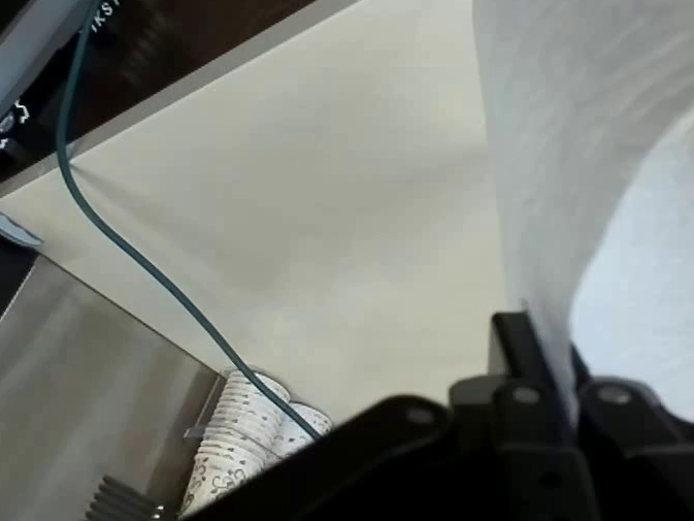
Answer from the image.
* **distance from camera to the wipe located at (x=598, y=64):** 150 millimetres
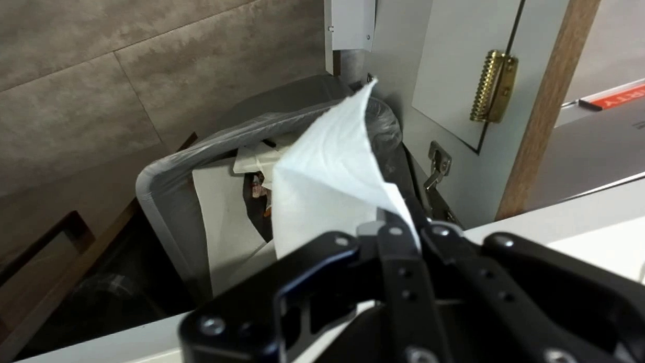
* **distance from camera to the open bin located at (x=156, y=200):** 580 millimetres
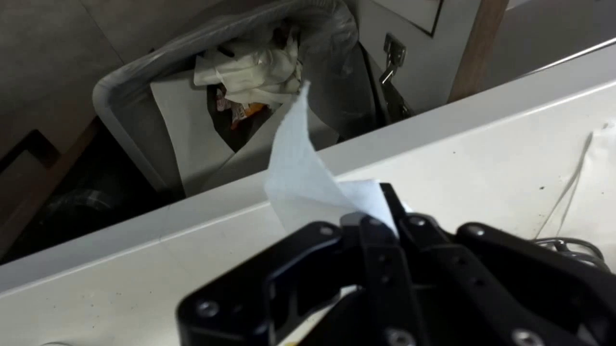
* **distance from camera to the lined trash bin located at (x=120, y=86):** 519 millimetres
